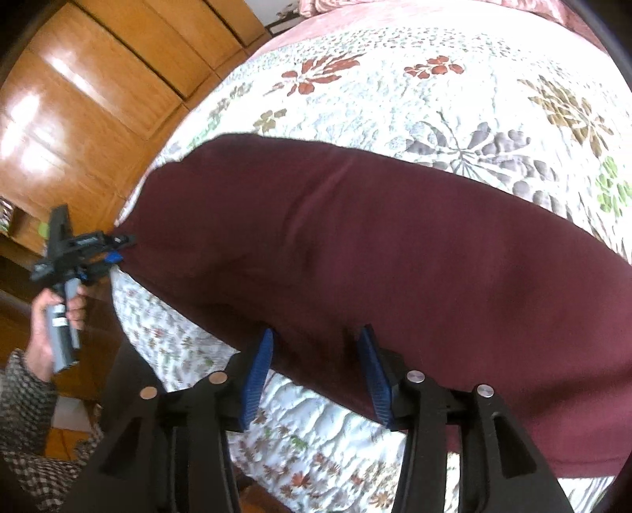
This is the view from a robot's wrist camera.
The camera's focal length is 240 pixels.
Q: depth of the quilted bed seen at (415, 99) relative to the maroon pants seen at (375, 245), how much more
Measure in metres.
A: About 0.04 m
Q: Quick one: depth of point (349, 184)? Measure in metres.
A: About 0.17 m
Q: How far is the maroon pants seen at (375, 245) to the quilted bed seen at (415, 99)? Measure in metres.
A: About 0.18 m
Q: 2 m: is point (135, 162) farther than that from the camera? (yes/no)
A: No
